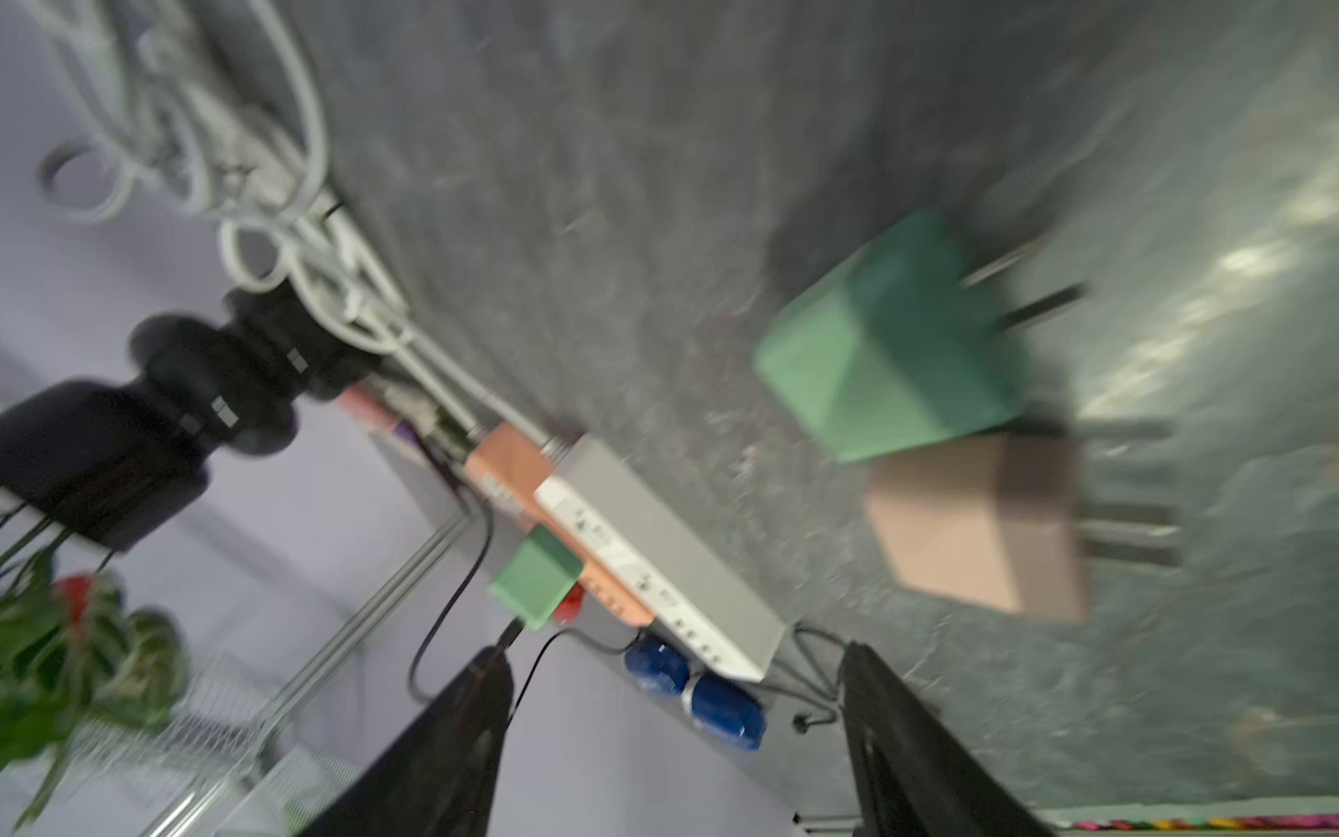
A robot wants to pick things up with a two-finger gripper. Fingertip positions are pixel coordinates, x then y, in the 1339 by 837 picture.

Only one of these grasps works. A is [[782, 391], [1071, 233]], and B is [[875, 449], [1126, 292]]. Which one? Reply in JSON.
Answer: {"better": "A", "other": "blocked"}

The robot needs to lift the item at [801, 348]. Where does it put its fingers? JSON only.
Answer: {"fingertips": [[778, 402], [1134, 262]]}

